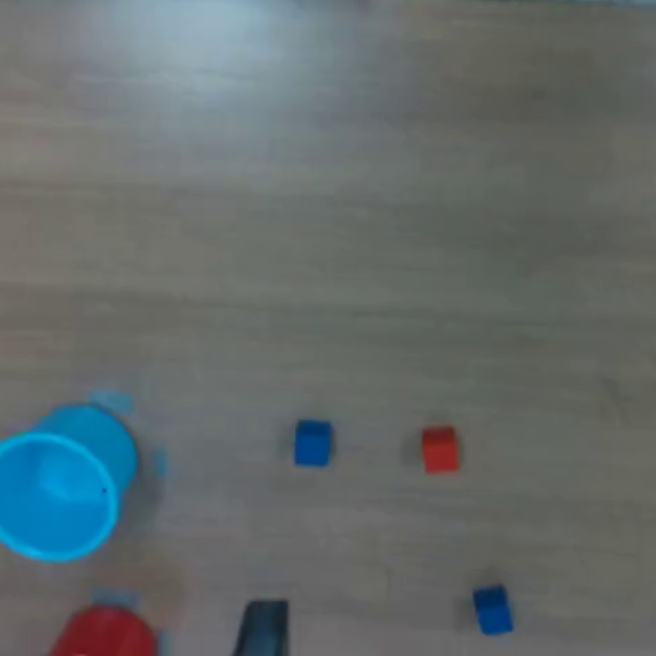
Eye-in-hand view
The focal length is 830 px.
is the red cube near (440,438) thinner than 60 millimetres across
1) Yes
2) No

1)

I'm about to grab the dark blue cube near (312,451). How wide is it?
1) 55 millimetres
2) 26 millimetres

2)

